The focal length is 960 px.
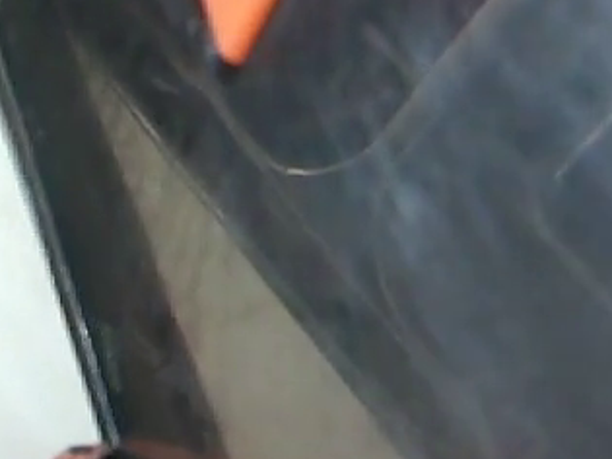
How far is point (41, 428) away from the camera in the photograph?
13.68 inches

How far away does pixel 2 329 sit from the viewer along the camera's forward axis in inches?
13.69

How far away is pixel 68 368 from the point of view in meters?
0.328

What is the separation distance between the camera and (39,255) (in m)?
0.322

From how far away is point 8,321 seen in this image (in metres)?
0.344
